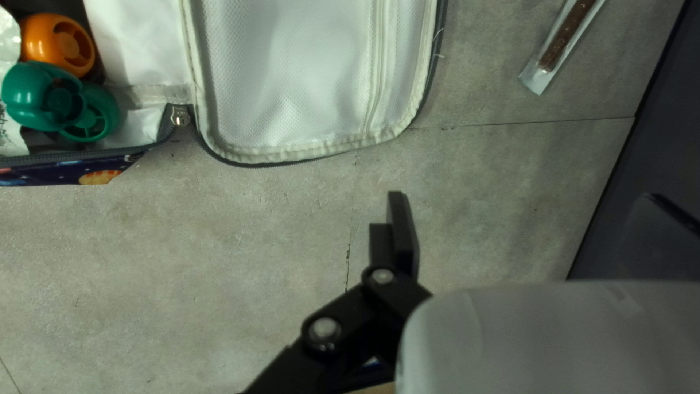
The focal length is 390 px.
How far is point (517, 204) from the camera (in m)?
0.423
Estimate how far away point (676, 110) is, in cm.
39.4
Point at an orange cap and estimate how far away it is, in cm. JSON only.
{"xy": [57, 41], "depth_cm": 18.9}
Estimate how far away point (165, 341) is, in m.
0.376
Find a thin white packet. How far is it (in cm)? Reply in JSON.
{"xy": [536, 77], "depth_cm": 34.1}
